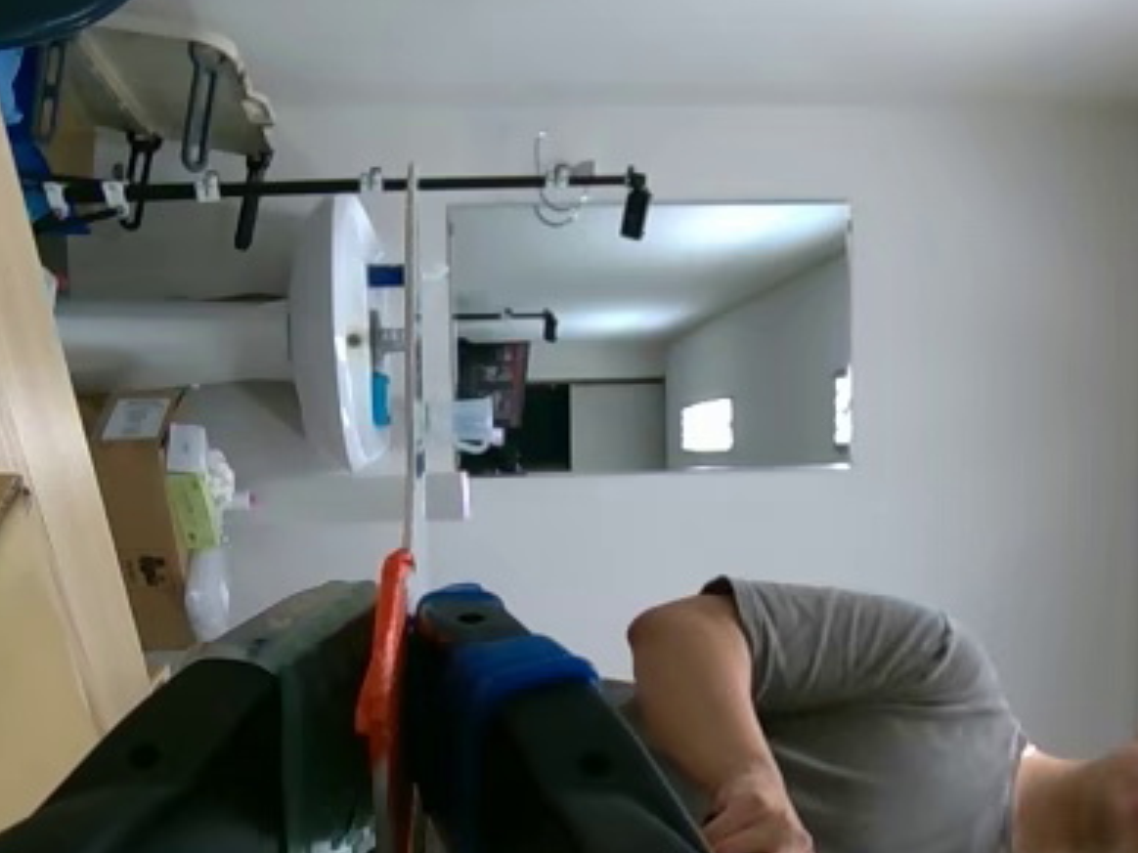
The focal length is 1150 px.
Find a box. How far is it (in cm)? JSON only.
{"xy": [130, 432], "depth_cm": 202.8}
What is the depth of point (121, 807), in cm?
7.9
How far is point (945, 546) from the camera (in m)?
2.509
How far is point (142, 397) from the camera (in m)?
2.169
